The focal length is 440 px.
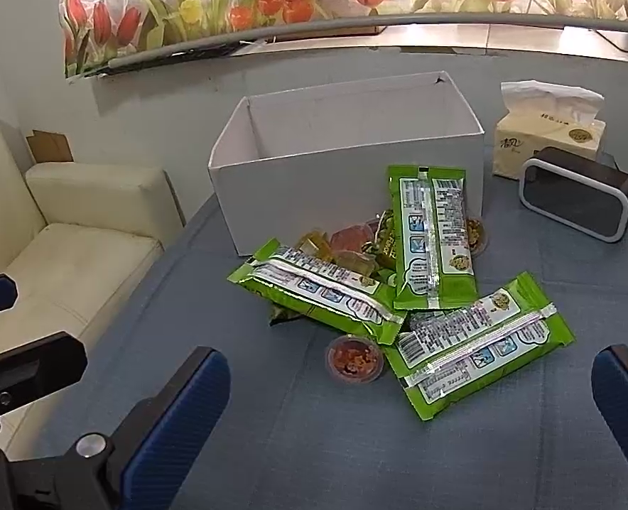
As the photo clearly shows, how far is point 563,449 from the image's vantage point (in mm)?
265

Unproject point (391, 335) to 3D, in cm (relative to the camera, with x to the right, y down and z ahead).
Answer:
(6.1, 6.6, 34.7)

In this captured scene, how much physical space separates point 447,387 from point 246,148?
414 mm

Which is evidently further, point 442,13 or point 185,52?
point 185,52

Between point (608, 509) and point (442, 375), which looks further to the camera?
point (442, 375)

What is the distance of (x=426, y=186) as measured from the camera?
41.6cm

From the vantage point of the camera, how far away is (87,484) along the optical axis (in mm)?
66

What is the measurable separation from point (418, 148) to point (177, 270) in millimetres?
316

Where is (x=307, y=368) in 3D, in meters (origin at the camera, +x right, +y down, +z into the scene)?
(-0.008, 0.100, 0.380)

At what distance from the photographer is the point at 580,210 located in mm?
416

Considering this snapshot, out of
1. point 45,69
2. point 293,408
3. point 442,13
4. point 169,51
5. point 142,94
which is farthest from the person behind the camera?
point 45,69

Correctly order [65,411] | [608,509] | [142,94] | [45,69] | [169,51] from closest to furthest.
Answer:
[608,509]
[65,411]
[169,51]
[142,94]
[45,69]

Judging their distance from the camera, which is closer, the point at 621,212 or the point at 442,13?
the point at 621,212

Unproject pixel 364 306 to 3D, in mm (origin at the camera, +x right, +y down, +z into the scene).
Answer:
(42, 43, 361)

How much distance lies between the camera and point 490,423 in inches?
11.84

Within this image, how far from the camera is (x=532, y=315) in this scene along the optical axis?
33.4 cm

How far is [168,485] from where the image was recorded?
0.276 ft

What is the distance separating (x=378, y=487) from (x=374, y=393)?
0.272 ft

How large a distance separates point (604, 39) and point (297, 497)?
844 millimetres

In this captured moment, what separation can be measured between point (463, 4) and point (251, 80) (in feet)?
1.385

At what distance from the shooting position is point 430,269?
38.2 cm

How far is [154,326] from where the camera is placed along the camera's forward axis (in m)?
0.454

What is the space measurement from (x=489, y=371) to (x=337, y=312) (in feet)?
0.427
